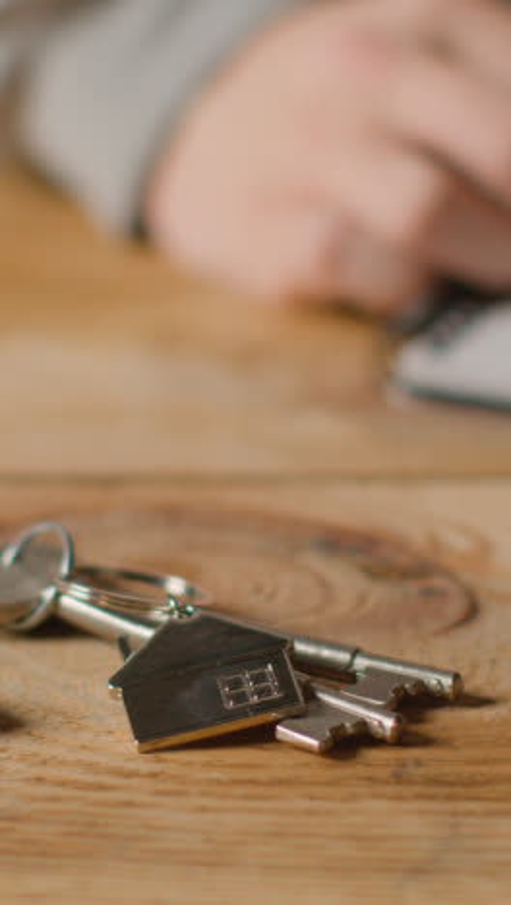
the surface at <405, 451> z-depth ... 0.373 m
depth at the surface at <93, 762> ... 0.253 m
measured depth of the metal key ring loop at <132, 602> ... 0.288 m
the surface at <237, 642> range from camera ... 0.269 m
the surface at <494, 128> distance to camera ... 0.421 m
